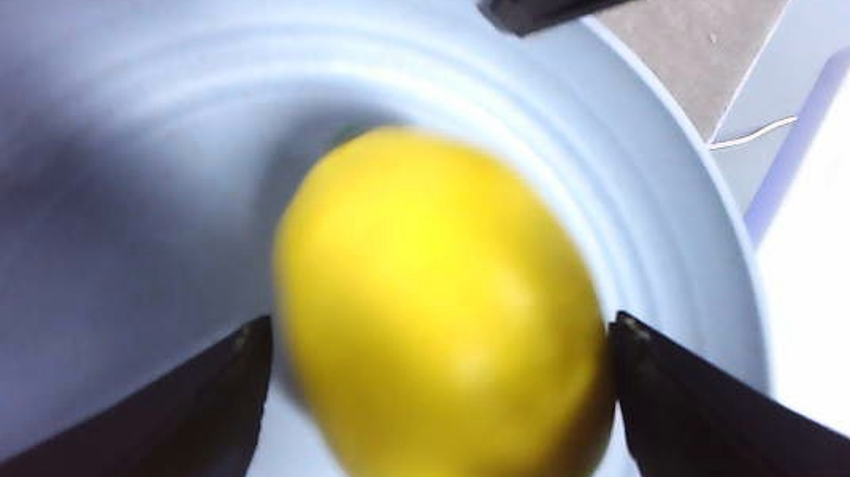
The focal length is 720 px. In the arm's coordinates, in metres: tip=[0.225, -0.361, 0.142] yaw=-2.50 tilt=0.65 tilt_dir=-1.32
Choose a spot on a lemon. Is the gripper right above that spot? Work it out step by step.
Lemon: pixel (441, 333)
Spot straight below the gripper: (442, 338)
Gap right in the image ≈ -0.005 m
Gap up in the image ≈ 0.000 m
Image right, in the arm's axes = (cos(yaw), sin(yaw)) = (cos(-2.50), sin(-2.50)) = (-0.801, -0.598)
Image up, in the arm's axes = (-sin(yaw), cos(yaw)) = (0.598, -0.801)
Move = gap right × image right + gap up × image up = -0.005 × (-0.801, -0.598) + 0.000 × (0.598, -0.801) = (0.004, 0.003) m
New position = tip + move = (0.225, -0.361) + (0.004, 0.003) = (0.229, -0.358) m
Distance to move = √(0.004² + 0.003²) = 0.005 m
Lined up (within 0.02 m)? 0.005 < 0.02, so yes
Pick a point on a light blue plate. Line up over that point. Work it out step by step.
Light blue plate: pixel (84, 130)
Spot straight below the gripper: (442, 338)
Gap right in the image ≈ -0.078 m
Gap up in the image ≈ 0.057 m
Image right, in the arm's axes = (cos(yaw), sin(yaw)) = (cos(-2.50), sin(-2.50)) = (-0.801, -0.598)
Image up, in the arm's axes = (-sin(yaw), cos(yaw)) = (0.598, -0.801)
Move = gap right × image right + gap up × image up = -0.078 × (-0.801, -0.598) + 0.057 × (0.598, -0.801) = (0.097, 0.001) m
New position = tip + move = (0.225, -0.361) + (0.097, 0.001) = (0.322, -0.360) m
Distance to move = √(0.097² + 0.001²) = 0.097 m
Lined up before moving (within 0.02 m)? 0.097 ≥ 0.02, so no
